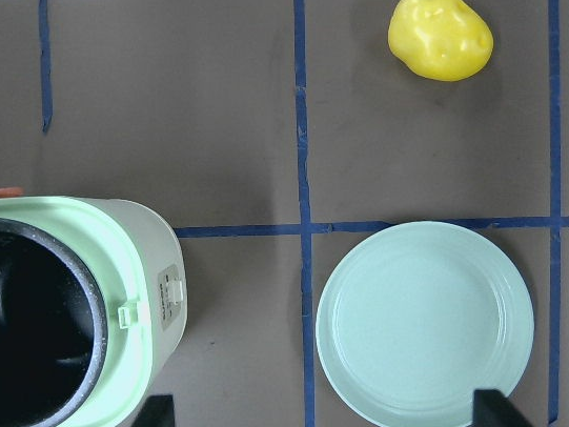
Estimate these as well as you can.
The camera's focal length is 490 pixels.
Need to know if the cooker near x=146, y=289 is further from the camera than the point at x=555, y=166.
No.
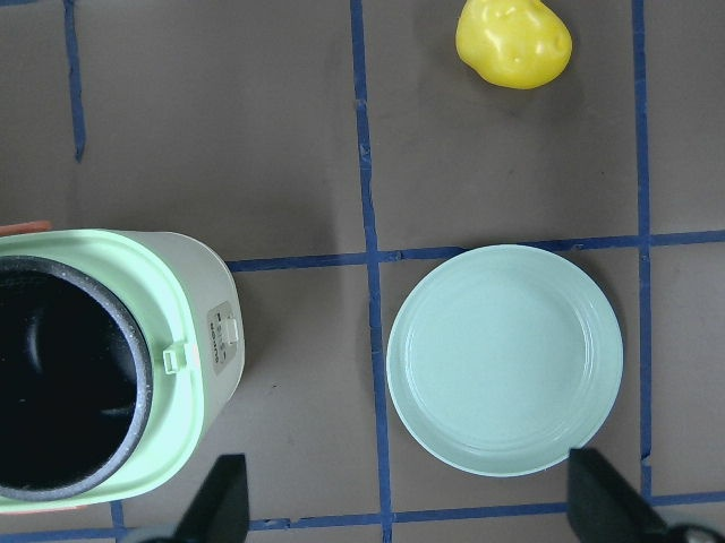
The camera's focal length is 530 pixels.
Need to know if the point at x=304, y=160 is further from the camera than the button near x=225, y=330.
Yes.
